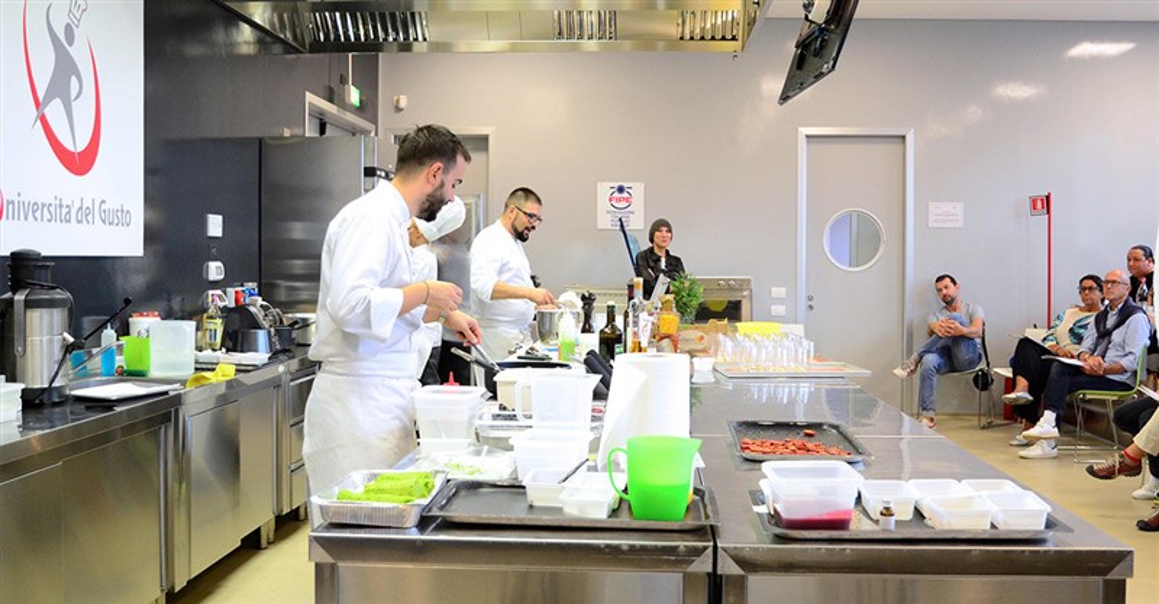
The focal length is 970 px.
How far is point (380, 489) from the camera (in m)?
1.75
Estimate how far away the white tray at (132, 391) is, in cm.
326.2
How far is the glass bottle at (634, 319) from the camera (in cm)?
354.1
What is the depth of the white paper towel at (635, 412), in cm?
198.8
